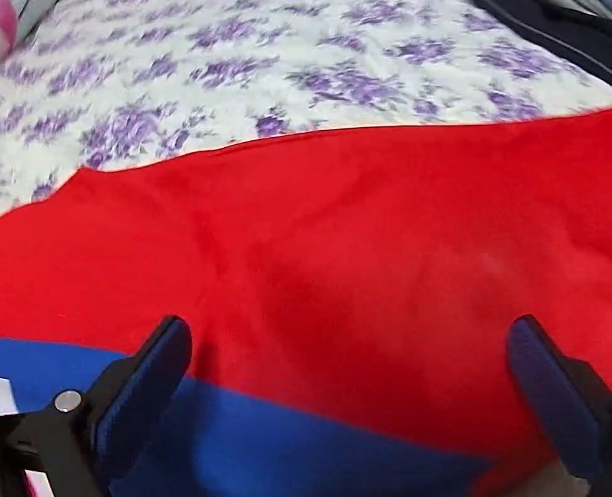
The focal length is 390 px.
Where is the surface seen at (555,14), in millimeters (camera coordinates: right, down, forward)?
(270, -255, 298)

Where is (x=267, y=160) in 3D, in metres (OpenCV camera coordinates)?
(-0.017, -0.037, 0.162)

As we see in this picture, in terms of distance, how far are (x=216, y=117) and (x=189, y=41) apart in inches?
6.00

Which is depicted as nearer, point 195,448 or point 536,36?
point 195,448

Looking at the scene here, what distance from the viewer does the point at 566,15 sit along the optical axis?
290 millimetres

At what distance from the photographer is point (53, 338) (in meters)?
0.126

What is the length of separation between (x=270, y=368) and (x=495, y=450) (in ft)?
0.239

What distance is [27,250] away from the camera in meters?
0.150

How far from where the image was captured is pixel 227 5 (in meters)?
0.372

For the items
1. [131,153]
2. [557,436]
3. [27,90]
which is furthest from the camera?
[27,90]

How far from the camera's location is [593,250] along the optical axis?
0.120 metres

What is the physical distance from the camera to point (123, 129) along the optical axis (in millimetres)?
224

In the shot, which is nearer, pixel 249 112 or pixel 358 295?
pixel 358 295

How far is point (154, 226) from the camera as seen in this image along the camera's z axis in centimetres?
15.5

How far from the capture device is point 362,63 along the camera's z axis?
254 millimetres

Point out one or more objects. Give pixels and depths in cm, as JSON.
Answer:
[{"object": "broad blue panel", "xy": [258, 479], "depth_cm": 9.3}]

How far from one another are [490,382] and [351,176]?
9.3 cm

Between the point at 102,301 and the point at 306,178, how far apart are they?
0.316ft
